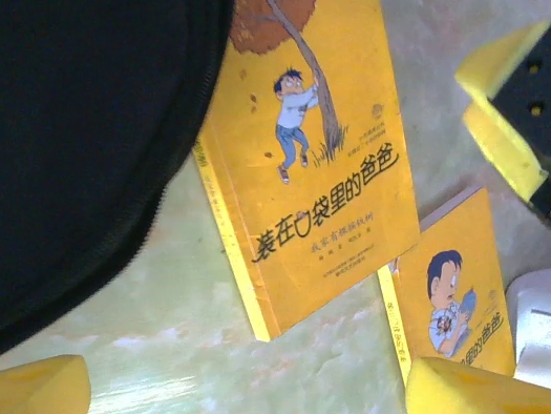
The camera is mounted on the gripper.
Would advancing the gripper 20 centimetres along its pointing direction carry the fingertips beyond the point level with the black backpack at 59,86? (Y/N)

Y

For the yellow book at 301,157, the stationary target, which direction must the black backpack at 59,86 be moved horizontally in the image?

right

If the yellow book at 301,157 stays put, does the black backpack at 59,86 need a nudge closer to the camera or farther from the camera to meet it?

farther

